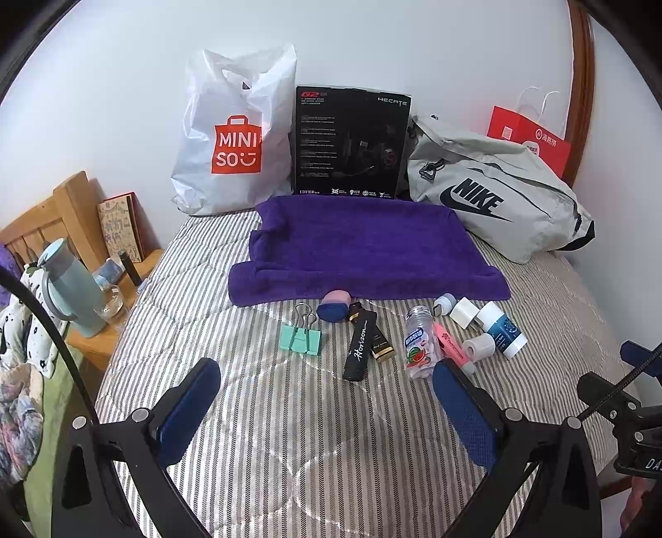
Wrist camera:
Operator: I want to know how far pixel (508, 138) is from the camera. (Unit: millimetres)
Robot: I'd say 375mm.
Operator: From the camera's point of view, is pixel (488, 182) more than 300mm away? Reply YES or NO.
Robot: YES
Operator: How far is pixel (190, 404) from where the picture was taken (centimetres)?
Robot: Somewhere near 7.6cm.
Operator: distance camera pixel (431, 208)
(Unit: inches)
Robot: Its depth is about 17.3in.
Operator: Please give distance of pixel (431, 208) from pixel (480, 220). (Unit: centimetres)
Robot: roughly 9.8cm
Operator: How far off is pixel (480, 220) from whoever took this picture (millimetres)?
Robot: About 400mm.
